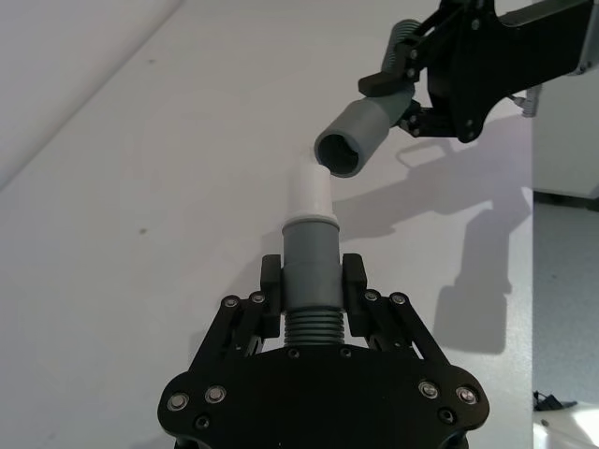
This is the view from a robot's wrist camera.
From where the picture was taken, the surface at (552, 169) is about 83.5 centimetres away.
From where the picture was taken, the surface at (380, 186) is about 32.2 centimetres away.
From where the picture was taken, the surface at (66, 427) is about 22.9 centimetres away.
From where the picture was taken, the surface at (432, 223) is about 29.5 centimetres away.
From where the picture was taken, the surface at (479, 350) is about 23.8 centimetres away.
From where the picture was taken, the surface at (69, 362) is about 25.2 centimetres away.
